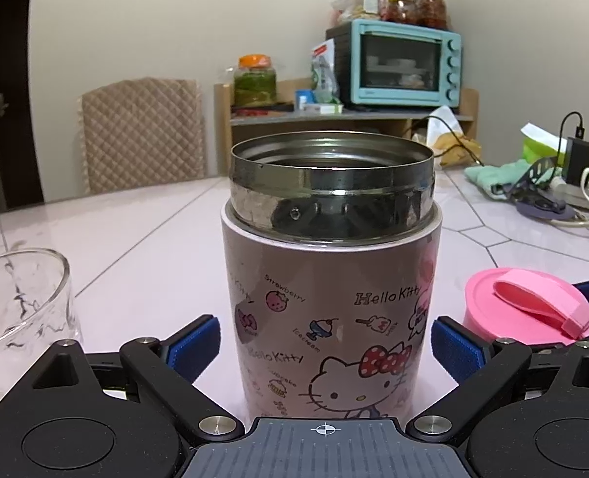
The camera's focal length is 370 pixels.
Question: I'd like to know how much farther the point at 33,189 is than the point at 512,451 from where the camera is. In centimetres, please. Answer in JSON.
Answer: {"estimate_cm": 112.9}

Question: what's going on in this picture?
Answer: a gripper with blue pads is positioned around a pink hello kitty canister with a metal rim on a white table, with a glass, a pink lid and a small oven on a shelf nearby.

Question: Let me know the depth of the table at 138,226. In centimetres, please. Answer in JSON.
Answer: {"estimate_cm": 41.1}

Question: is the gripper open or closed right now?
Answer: open, around the canister

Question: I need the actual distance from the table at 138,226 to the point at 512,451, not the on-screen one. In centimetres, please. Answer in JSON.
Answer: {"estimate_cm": 43.1}

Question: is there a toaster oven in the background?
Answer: yes, a light blue one

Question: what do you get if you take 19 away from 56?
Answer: 56 minus 19 is 37.

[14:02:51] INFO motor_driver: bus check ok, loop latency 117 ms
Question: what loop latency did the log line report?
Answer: the log line reported a loop latency of 117 ms.

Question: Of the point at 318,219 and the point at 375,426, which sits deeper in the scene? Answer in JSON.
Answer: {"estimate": "point at 318,219"}

